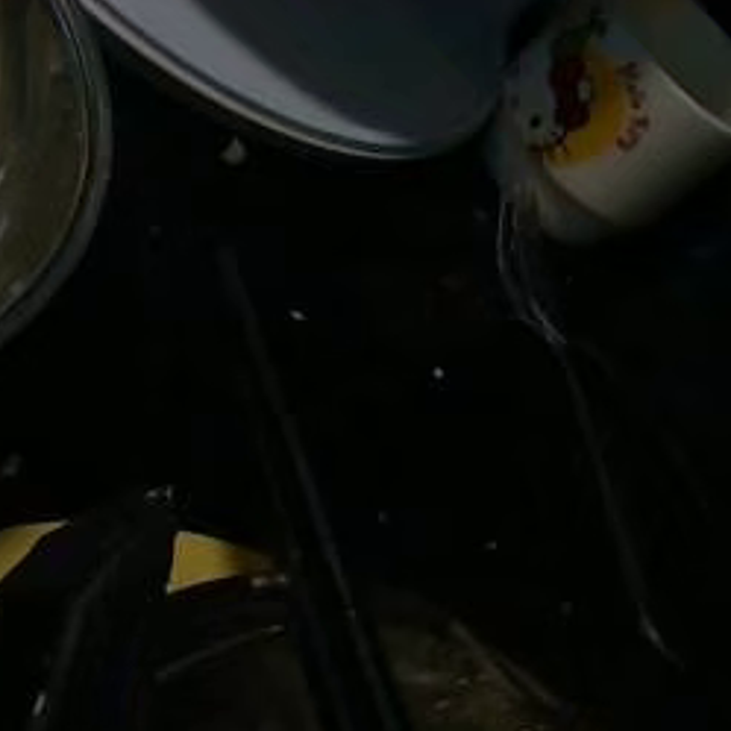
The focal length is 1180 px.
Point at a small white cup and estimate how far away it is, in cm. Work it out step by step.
Location: (632, 101)
Endpoints: (532, 174), (721, 29)
Span in pixels = √((721 - 532)² + (174 - 29)²) = 238 px
Real span ≈ 8.3 cm
Depth = focal length · real span / span in pixels = 1180 · 8.3 / 238 = 41.2 cm
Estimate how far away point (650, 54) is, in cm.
37.5
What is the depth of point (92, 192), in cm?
19.0
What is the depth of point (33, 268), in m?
0.18
